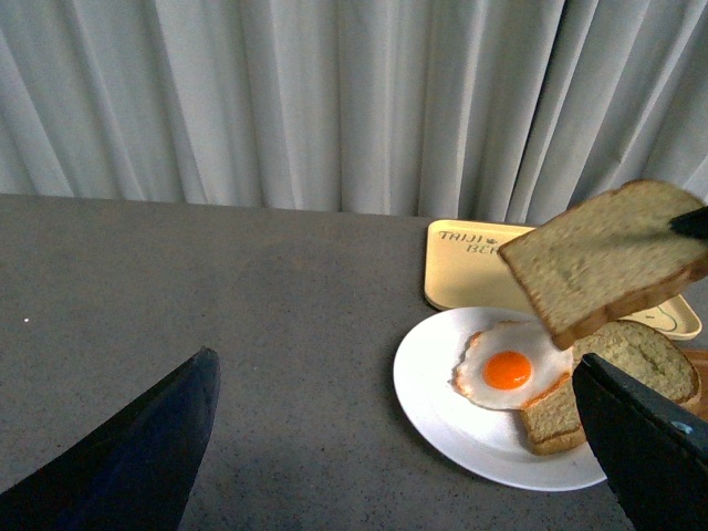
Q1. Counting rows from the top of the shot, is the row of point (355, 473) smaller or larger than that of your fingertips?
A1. larger

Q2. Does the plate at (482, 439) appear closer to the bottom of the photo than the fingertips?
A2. yep

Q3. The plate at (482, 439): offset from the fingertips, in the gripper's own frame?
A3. 3.8 in to the right / 8.9 in down / 6.4 in forward

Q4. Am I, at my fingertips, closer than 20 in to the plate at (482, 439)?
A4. yep

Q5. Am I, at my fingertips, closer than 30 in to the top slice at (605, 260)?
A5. yep

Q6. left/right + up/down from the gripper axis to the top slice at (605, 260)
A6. 7.4 in to the right / 3.7 in down

